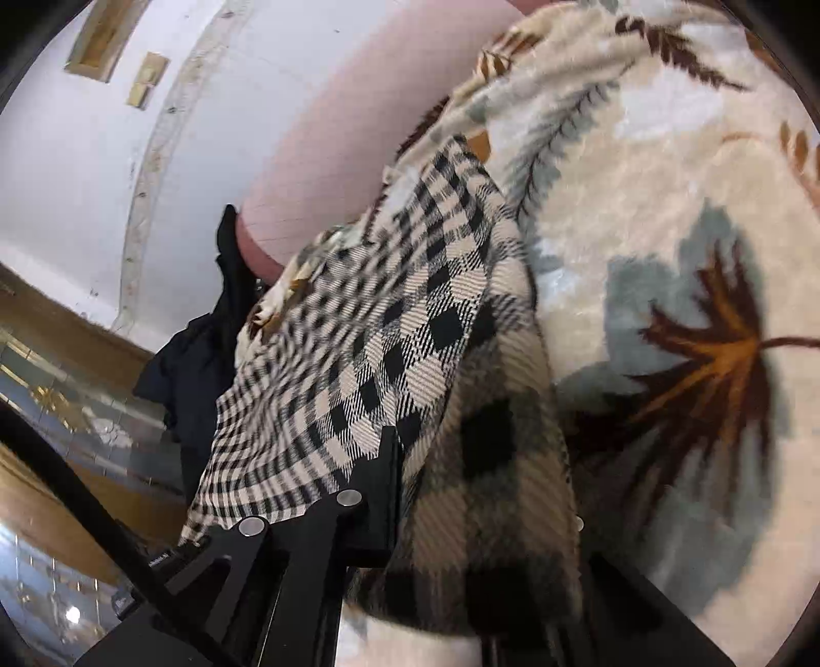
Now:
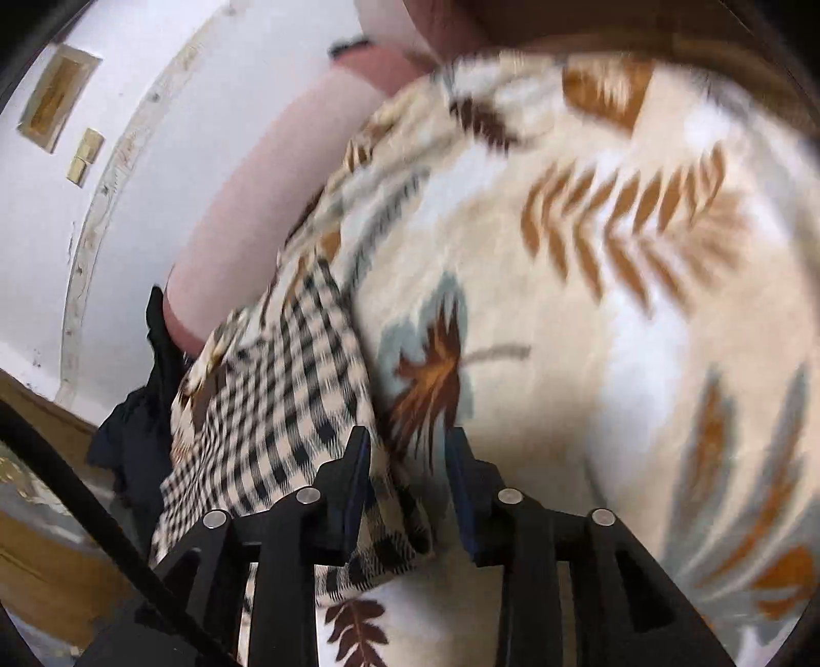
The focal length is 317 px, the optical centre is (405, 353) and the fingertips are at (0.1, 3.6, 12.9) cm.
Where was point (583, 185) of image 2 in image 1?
out of view
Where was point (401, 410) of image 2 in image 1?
[664, 403]
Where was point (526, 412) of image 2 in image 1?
out of view
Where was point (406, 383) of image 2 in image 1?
[672, 357]
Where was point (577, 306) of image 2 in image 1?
out of view
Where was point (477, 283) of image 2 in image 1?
[764, 232]
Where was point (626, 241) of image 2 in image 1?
out of view
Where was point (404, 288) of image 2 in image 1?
[636, 211]
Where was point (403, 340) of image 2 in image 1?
[654, 286]
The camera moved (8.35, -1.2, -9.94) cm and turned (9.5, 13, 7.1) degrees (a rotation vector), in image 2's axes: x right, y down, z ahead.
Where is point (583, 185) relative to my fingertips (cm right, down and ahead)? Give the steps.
Match in image 1: out of view, so can't triangulate
Depth by eye ~ 17.0 cm
Right of the camera ~ 12.3 cm
Down from the camera ~ -11.6 cm
Offset = (right, down, depth) - fingertips = (12.3, -11.6, 17.0) - (0.1, 3.6, 12.9) = (12.2, -15.2, 4.1) cm
Between the fingers? no
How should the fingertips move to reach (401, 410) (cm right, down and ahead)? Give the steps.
Match in image 1: (664, 403)
Lens distortion: too large to triangulate
Depth by eye ~ 20.3 cm
Right of the camera = (x - centre x) * depth / focal length = (401 - 405) * 20.3 / 317 = -0.3 cm
Down from the camera = (y - centre y) * depth / focal length = (410 - 353) * 20.3 / 317 = 3.7 cm
Offset = (right, down, depth) - fingertips = (-0.3, 3.7, 20.3) - (0.1, 3.6, 12.9) = (-0.4, 0.1, 7.4) cm
Between the fingers? no
